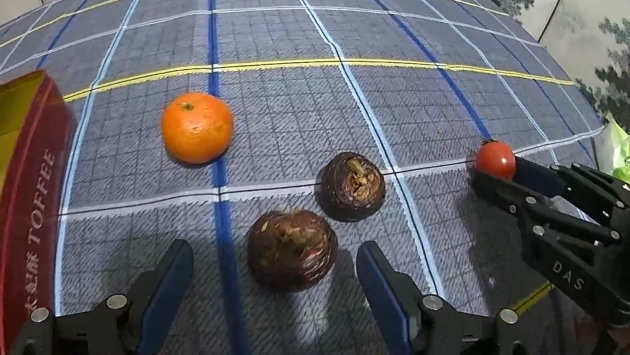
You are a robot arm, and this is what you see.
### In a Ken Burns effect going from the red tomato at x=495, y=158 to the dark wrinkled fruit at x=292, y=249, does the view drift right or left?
Left.

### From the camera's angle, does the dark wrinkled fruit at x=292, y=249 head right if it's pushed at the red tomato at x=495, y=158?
Yes.

